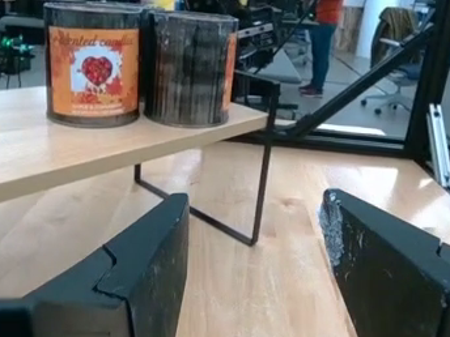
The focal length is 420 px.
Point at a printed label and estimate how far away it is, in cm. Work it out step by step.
Pixel: (93, 54)
Opposite edges: (51, 71), (138, 71)
Apparent size = 138 − 51 = 87 px
Real size ≈ 6.5 cm
Depth = focal length × real size / apparent size = 420 × 6.5 / 87 = 31.4 cm
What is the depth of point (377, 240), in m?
0.076
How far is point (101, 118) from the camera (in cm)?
32.8
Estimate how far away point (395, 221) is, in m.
0.084
